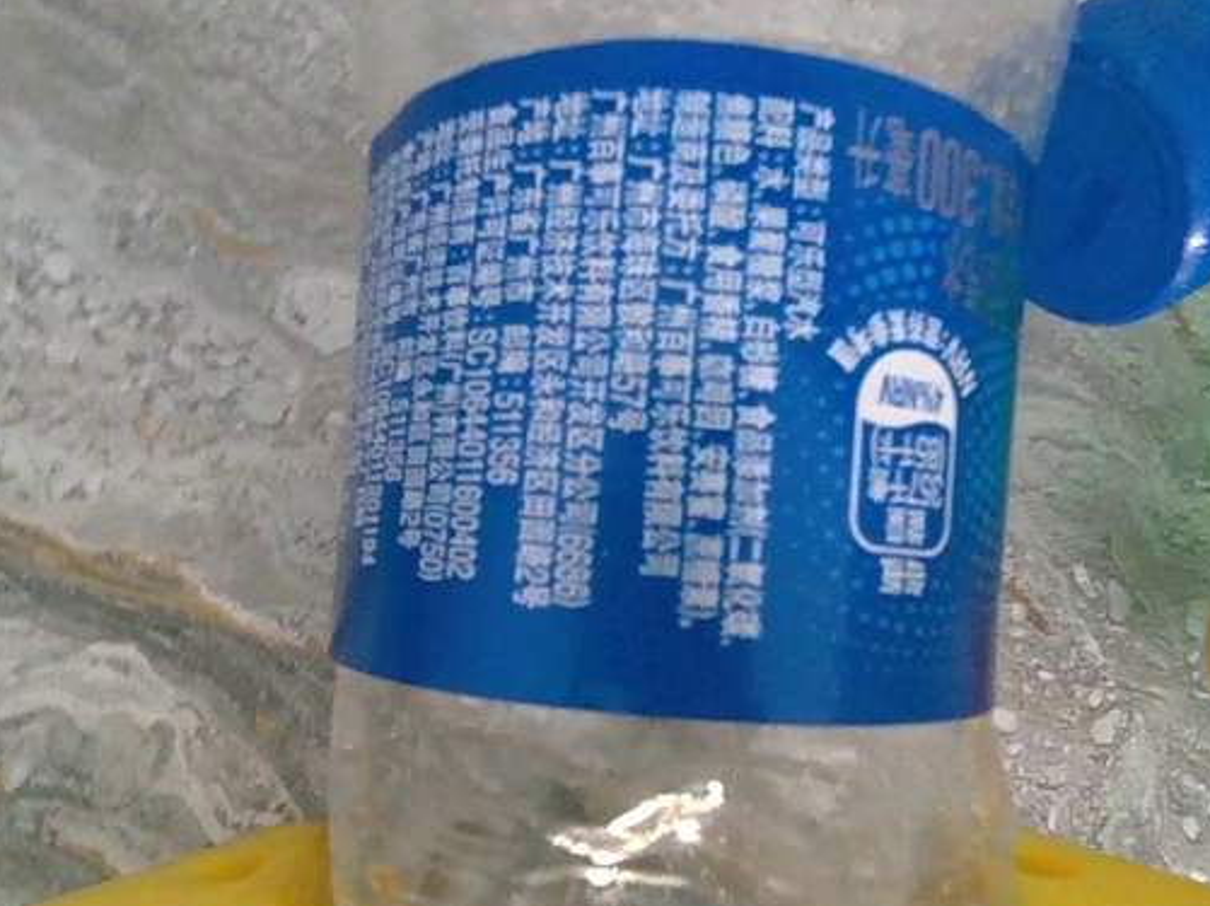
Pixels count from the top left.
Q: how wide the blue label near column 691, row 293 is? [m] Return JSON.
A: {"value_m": 0.05}
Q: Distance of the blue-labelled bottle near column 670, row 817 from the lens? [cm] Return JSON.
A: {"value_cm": 6}
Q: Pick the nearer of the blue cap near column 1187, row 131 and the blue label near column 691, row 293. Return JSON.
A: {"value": "blue label"}
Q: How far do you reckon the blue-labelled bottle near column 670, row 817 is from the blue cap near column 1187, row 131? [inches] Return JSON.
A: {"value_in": 3}
